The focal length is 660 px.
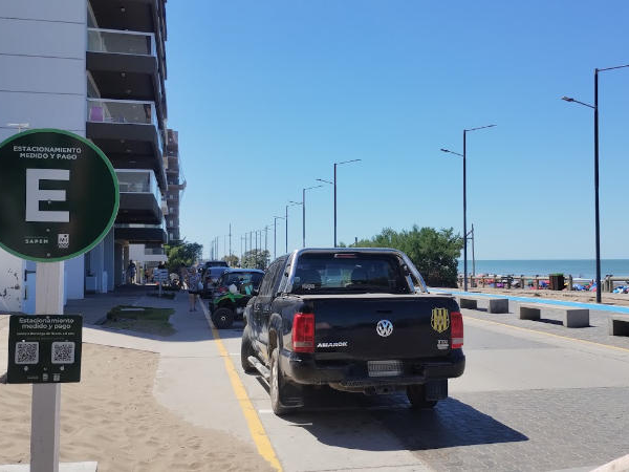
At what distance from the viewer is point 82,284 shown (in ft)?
105

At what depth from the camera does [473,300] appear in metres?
24.3

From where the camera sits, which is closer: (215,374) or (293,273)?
(293,273)

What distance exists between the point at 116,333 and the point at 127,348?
2986 millimetres

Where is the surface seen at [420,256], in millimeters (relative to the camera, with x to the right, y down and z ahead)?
(8542, 1645, 52831)

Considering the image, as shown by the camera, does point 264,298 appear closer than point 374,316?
No

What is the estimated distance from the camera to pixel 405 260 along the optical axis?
348 inches

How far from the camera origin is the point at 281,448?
6.55 metres

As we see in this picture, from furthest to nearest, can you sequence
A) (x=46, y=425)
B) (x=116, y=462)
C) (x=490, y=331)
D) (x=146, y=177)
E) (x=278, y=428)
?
(x=146, y=177), (x=490, y=331), (x=278, y=428), (x=116, y=462), (x=46, y=425)

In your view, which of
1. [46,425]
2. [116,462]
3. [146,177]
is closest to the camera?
[46,425]

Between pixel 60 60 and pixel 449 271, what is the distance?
105ft

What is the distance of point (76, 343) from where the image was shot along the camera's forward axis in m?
3.95

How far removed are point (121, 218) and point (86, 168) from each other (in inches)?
1660

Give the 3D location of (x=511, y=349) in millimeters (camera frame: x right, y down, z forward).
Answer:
(4087, 2368, 13583)

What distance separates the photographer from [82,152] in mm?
4074

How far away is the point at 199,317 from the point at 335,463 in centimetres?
1753

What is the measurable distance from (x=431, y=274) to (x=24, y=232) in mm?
49863

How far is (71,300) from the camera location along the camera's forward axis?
30331 mm

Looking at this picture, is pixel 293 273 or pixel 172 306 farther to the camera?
pixel 172 306

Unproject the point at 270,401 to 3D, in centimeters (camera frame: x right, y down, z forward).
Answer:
(-56, 216, 872)

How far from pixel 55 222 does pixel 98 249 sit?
3890 cm

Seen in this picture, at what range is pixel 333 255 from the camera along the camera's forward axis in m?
8.70

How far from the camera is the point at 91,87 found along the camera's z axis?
125ft
